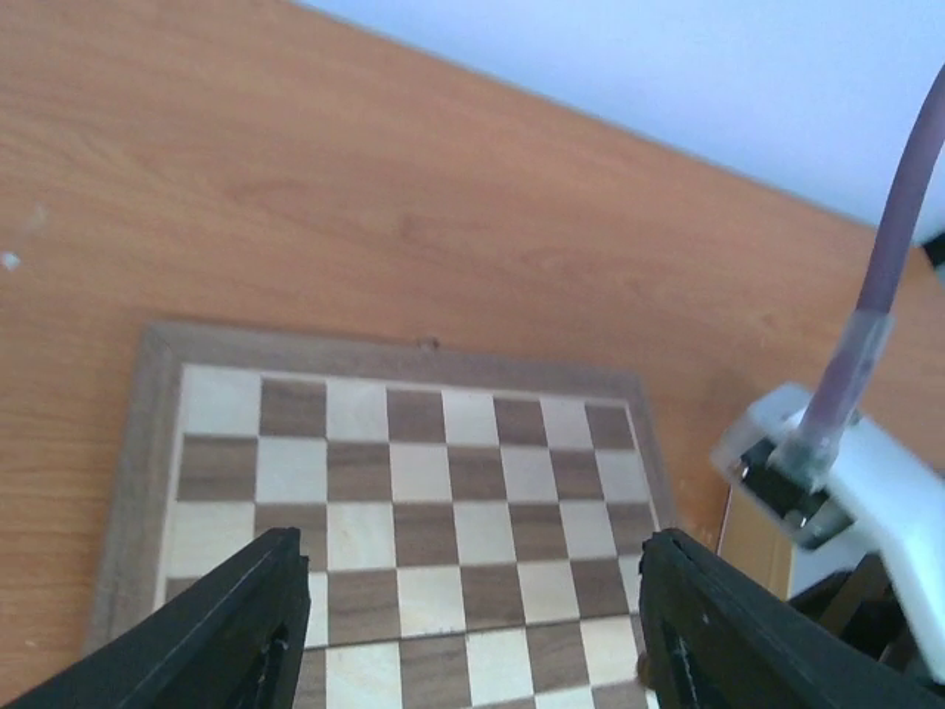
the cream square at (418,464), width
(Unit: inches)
1.1 inches

